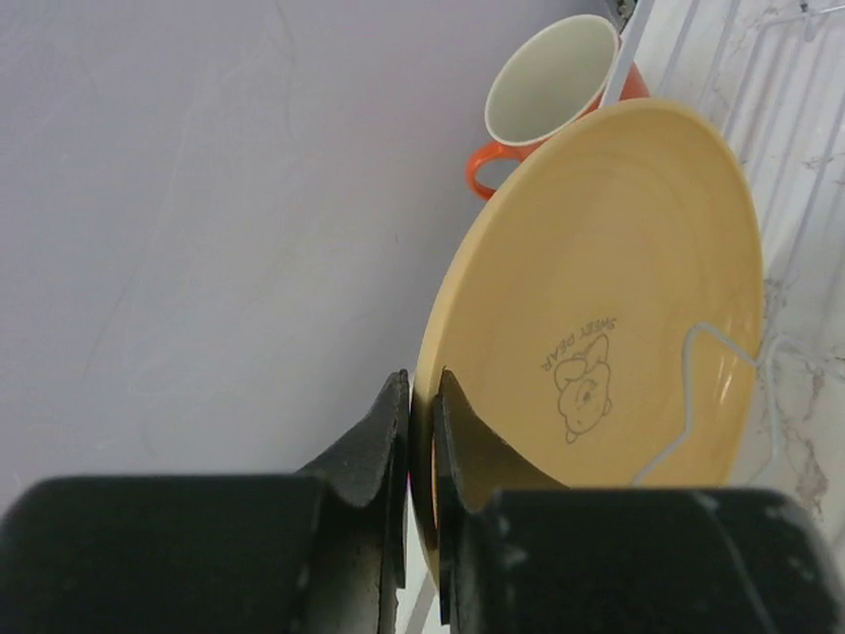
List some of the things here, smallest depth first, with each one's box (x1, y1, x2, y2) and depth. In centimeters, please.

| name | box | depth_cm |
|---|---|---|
| white wire dish rack | [614, 0, 845, 568] | 30.6 |
| orange and white mug | [466, 15, 648, 199] | 31.2 |

